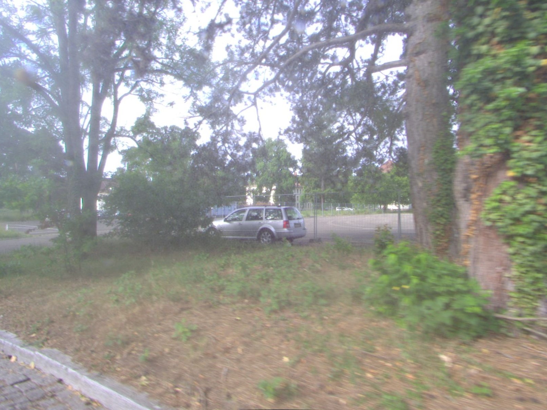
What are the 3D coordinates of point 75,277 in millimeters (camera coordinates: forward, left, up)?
(6519, 3840, -1346)

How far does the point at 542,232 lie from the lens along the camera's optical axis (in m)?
2.78

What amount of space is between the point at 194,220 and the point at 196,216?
233 centimetres

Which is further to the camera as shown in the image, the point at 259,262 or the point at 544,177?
the point at 259,262

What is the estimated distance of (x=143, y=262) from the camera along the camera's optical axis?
8.35m

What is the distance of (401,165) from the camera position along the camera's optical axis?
11.6 meters

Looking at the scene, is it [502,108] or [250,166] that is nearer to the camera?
[502,108]

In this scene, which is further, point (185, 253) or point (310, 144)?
point (310, 144)

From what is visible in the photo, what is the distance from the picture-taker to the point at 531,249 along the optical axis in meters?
2.76

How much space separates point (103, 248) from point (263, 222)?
5214 millimetres

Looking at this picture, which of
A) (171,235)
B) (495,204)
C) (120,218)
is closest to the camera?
(495,204)

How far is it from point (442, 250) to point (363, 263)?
228 centimetres

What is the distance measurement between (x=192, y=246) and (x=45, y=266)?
381 centimetres

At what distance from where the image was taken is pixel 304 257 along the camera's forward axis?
25.8ft

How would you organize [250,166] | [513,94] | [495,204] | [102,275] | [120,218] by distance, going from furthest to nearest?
[250,166], [120,218], [102,275], [495,204], [513,94]

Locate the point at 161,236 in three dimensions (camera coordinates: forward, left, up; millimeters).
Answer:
(10034, 3341, -904)

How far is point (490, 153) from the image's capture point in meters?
2.82

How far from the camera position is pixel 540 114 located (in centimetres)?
276

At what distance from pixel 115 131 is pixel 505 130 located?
10728mm

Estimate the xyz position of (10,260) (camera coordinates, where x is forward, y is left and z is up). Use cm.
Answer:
(806, 628, -128)

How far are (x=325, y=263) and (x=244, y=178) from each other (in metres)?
5.05

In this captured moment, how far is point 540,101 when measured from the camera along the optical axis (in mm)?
2707

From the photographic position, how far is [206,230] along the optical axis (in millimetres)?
10850
